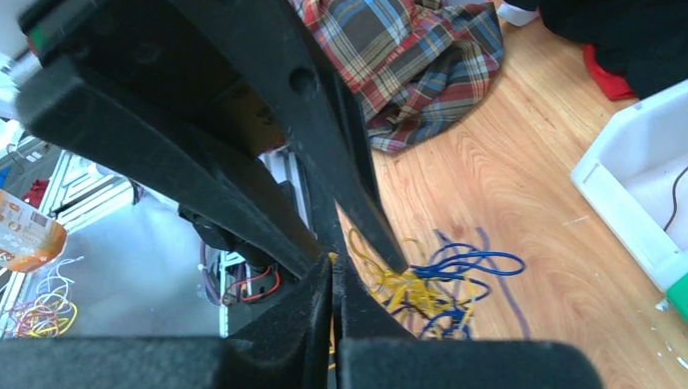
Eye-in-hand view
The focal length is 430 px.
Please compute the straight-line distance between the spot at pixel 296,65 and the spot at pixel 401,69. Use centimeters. 39.0 centimeters
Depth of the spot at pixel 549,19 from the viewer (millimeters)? 497 millimeters
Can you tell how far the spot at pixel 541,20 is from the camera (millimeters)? 549 millimeters
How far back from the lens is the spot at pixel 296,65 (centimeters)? 12.4 centimeters
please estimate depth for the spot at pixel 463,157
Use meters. 0.474 meters
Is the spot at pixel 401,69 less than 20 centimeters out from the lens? No
